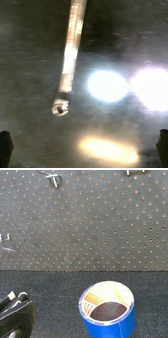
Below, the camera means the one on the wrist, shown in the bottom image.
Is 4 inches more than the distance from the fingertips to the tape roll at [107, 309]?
nope
